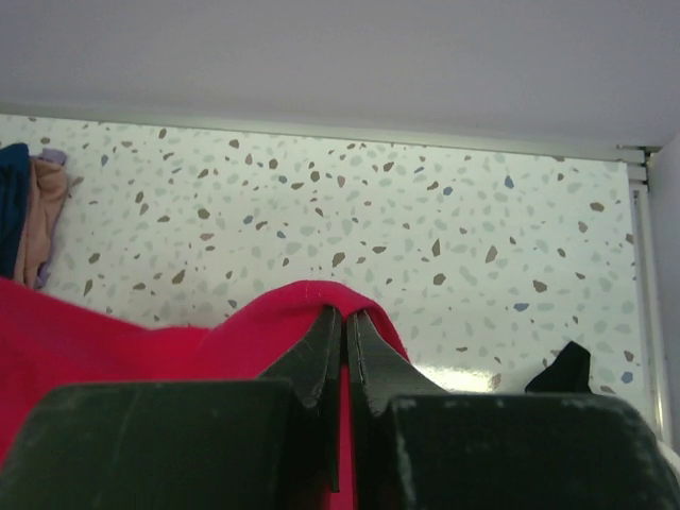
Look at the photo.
Determine the distance from the point at (211, 316) to the point at (294, 79). Use m. Roughly is fine. Reply in plain English.
That's roughly 0.35 metres.

camera to the point at (126, 209) distance pls
Use m. Roughly is fine. Reply in plain English.
It's roughly 0.64 metres from the lens.

What is the depth value of the point at (293, 214), in m? Roughly is fine. Reply in plain English.
It's 0.61 metres away.

What's the distance to the point at (311, 216) from the camera position, in m? Roughly is fine. Reply in plain English.
That's 0.61 metres.

Report the depth value at the point at (211, 316). Use m. Roughly is fine. Reply in plain English.
Estimated at 0.57 metres.

